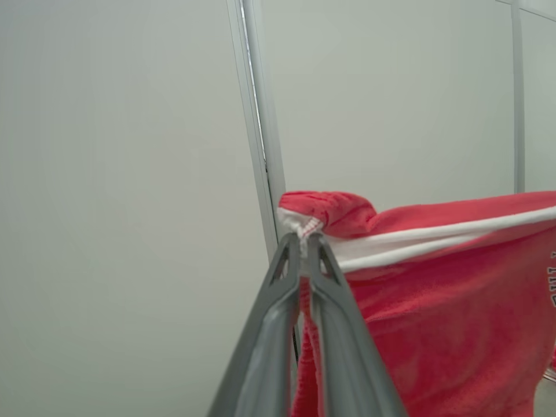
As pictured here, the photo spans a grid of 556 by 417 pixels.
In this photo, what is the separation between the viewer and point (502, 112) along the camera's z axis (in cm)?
91.8

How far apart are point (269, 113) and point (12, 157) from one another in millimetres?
480

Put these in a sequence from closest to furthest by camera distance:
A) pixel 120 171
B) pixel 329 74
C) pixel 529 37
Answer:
pixel 120 171, pixel 329 74, pixel 529 37

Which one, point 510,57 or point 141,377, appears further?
point 510,57

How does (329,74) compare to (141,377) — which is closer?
(141,377)

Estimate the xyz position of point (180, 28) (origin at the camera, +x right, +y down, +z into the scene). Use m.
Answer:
(-0.196, -0.362, 0.603)

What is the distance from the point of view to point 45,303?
549 millimetres

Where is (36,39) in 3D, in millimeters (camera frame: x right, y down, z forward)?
(-412, -288, 516)

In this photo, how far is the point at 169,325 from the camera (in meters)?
0.63

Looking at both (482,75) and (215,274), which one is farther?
(482,75)

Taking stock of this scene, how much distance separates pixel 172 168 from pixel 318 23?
492 millimetres

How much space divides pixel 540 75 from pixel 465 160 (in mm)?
425

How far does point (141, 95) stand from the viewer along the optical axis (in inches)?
23.10

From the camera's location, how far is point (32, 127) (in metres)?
0.53

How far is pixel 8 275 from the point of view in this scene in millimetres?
527

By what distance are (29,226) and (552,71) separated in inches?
61.08

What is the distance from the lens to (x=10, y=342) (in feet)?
1.74

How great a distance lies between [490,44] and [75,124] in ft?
4.03

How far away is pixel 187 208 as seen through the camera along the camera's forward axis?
63.6cm

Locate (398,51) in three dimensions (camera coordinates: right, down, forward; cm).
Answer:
(34.0, -44.9, 79.1)

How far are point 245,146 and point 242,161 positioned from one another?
36 mm

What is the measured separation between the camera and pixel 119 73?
570 millimetres

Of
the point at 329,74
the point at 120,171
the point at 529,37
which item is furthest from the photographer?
the point at 529,37
